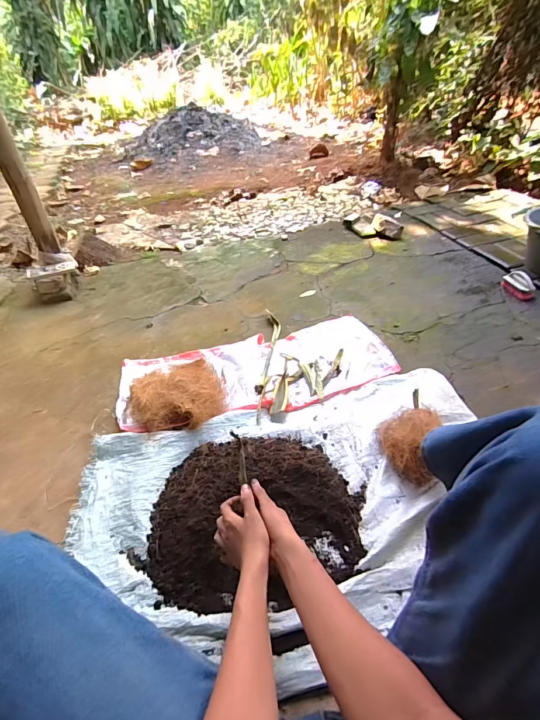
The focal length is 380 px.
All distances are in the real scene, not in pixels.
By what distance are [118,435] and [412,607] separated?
718 millimetres

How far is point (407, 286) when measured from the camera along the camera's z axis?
1494mm

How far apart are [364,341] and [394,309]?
287 mm

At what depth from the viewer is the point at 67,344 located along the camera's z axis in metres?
1.302

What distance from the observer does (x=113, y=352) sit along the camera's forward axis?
1.245 meters

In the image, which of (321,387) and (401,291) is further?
(401,291)

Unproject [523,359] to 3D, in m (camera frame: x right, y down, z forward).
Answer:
(0.740, -0.003, 1.124)

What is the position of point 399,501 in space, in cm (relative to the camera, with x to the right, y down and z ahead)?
(26.3, 28.7, 78.4)

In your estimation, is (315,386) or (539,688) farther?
(315,386)

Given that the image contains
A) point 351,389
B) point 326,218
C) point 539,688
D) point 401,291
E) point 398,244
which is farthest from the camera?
point 326,218

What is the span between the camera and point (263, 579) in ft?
1.647

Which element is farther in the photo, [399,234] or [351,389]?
[399,234]

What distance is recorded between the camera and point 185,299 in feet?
4.942

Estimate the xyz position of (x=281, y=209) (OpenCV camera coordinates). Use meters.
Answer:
(0.070, -0.931, 2.324)

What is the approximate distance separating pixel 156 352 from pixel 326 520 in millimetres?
774

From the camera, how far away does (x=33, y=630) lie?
0.973 ft

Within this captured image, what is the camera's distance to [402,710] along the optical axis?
0.352 m

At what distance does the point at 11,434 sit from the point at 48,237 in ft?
3.001

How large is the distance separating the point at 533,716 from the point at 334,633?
0.611 ft

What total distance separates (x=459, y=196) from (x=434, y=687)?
2.640 meters

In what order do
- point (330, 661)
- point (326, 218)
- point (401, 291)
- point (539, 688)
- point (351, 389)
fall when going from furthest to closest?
point (326, 218) > point (401, 291) > point (351, 389) > point (330, 661) > point (539, 688)

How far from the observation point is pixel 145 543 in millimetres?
739

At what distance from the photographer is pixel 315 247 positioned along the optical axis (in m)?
1.870
